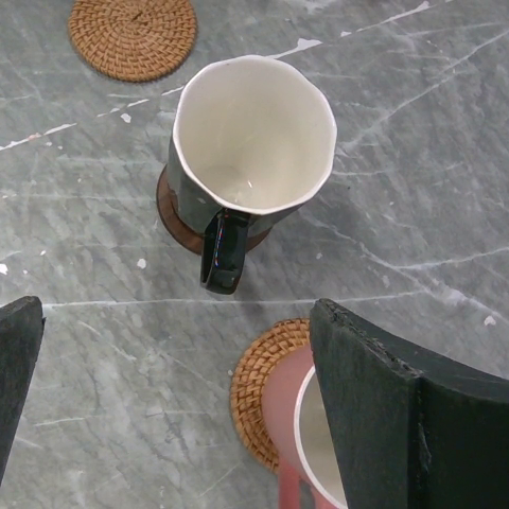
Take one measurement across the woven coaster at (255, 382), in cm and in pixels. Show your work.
True span ≈ 8.9 cm
Edge pixels: (248, 450), (280, 322)
Apparent span = √((280 - 248)² + (450 - 322)²) = 132 px
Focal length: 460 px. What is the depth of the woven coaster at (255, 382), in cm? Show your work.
Depth = focal length × true span / apparent span = 460 × 8.9 / 132 = 31.0 cm
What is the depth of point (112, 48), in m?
0.353
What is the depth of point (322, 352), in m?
0.135
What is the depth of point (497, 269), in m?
0.357
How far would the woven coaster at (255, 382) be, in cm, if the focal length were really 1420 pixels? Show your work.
Depth = focal length × true span / apparent span = 1420 × 8.9 / 132 = 95.7 cm
